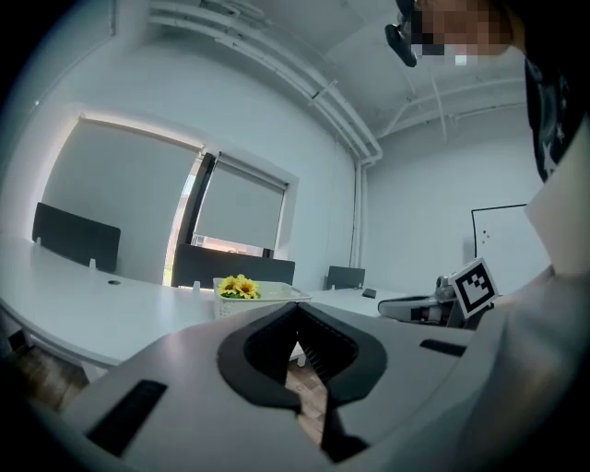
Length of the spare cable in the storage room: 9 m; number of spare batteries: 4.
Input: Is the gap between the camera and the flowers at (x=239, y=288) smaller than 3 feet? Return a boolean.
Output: True
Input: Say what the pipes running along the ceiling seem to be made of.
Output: Metal, painted white
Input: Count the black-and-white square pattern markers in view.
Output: One marker
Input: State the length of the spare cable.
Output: 9 m
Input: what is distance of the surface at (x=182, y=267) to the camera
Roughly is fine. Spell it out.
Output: Two feet
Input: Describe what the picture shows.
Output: A fisheye view from above a gripper with black jaws shows an office-like room with white tables, dark divider panels, covered windows, yellow flowers by a light-coloured basket, and a person partly visible at the upper right.
